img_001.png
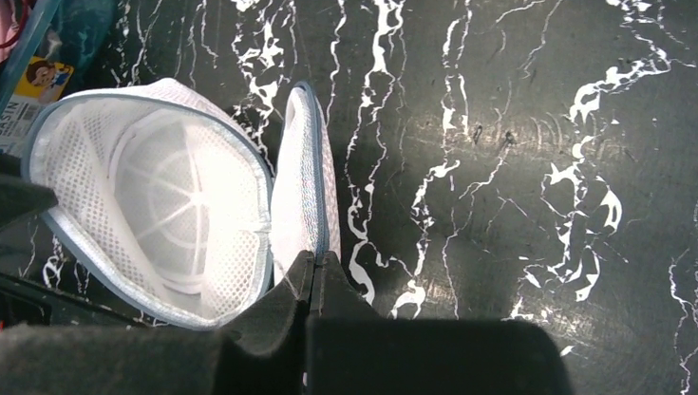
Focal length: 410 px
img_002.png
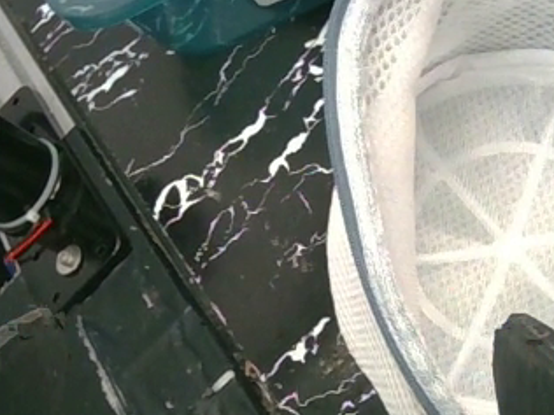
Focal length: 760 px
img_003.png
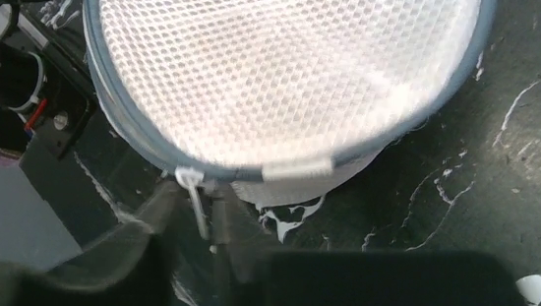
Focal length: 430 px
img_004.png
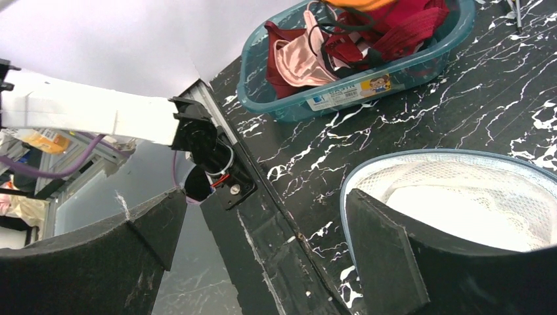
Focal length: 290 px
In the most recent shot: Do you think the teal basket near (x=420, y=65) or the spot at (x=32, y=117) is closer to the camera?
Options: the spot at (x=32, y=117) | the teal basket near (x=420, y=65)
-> the spot at (x=32, y=117)
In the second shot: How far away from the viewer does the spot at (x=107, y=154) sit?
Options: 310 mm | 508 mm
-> 508 mm
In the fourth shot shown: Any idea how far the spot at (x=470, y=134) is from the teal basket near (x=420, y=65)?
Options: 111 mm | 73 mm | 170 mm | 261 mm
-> 111 mm
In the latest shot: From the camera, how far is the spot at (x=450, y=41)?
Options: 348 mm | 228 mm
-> 348 mm
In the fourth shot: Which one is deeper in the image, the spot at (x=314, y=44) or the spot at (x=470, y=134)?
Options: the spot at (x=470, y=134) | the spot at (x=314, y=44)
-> the spot at (x=314, y=44)
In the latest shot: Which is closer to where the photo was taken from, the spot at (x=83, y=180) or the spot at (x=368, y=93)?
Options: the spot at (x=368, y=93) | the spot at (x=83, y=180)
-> the spot at (x=368, y=93)
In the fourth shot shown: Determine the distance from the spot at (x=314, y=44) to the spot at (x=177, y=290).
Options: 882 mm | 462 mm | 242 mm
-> 462 mm
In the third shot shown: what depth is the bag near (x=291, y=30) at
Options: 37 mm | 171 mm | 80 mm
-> 171 mm
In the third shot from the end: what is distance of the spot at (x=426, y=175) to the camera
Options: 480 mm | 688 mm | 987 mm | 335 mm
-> 335 mm
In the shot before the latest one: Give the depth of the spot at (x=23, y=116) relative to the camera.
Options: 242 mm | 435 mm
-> 435 mm
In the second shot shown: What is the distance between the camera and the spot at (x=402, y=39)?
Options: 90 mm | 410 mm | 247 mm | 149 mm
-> 247 mm
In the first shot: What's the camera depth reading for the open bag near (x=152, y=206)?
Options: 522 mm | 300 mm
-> 300 mm
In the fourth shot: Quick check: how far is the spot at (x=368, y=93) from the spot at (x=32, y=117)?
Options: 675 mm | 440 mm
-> 440 mm
